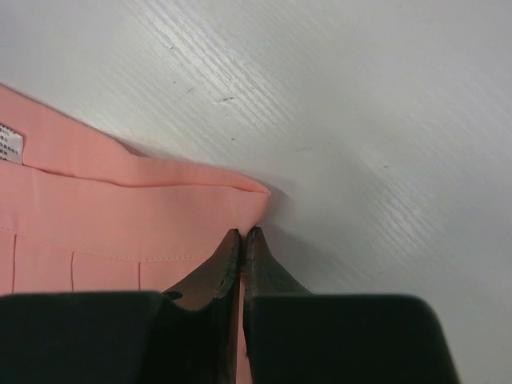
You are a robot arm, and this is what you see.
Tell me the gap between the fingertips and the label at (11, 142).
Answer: About 0.134 m.
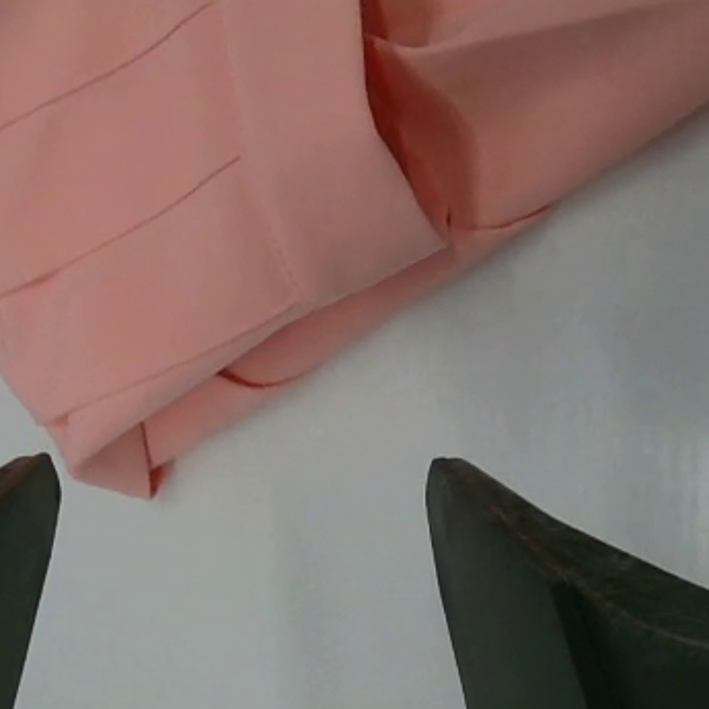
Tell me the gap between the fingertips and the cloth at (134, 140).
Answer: About 0.116 m.
